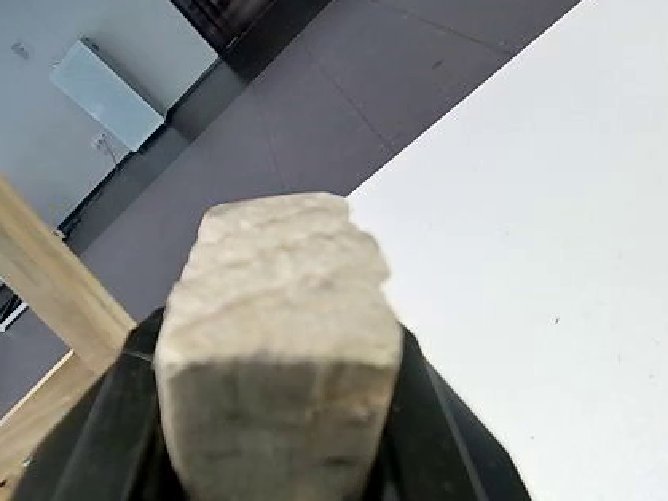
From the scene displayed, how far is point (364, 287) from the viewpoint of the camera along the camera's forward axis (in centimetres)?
6.5

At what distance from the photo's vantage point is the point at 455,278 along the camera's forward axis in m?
0.300

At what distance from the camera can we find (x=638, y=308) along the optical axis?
225mm

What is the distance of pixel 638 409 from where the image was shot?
200 mm

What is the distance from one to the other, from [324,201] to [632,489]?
17.4 centimetres

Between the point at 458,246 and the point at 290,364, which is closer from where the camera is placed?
the point at 290,364

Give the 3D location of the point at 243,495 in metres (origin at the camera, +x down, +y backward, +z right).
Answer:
(0.031, -0.059, -0.012)

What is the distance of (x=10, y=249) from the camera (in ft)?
0.595

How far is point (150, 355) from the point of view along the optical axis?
6.6 centimetres

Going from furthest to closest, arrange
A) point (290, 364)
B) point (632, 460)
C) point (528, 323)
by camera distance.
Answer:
point (528, 323) > point (632, 460) > point (290, 364)

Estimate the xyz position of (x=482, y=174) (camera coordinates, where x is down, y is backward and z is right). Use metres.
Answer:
(-0.051, -0.345, 0.099)

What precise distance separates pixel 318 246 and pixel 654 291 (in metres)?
0.208

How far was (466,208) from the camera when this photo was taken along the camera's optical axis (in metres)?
0.333

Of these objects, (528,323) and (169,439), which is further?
(528,323)

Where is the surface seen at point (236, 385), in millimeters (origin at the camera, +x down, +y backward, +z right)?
(16, -54, -11)

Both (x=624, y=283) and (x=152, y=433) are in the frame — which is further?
(x=624, y=283)

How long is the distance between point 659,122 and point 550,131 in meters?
0.059

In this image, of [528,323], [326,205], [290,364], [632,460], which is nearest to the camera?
[290,364]

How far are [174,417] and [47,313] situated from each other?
6.79 inches

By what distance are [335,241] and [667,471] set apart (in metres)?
0.178

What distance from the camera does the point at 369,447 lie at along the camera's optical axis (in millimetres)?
59

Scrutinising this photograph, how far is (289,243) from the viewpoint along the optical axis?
0.240ft
